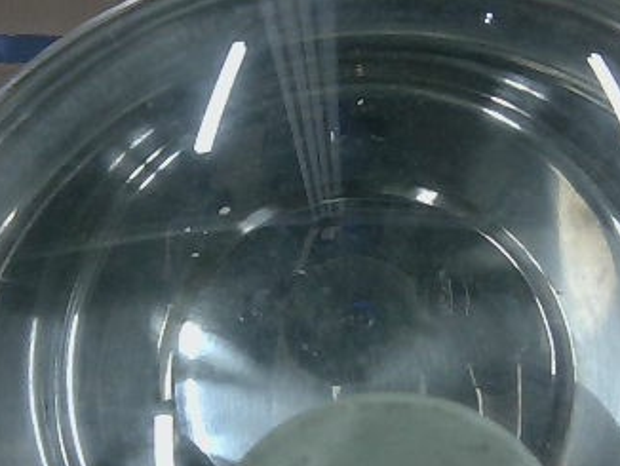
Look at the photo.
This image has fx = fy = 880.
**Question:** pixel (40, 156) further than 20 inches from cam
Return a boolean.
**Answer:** false

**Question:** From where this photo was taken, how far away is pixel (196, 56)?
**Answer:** ~7.5 inches

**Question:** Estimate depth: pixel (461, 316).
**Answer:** ~9.9 inches

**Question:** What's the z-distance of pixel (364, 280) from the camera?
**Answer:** ~9.8 inches

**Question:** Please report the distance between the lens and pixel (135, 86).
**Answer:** ~7.4 inches

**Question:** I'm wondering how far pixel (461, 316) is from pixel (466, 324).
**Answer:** ~0.1 inches

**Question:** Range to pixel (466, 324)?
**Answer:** ~9.9 inches

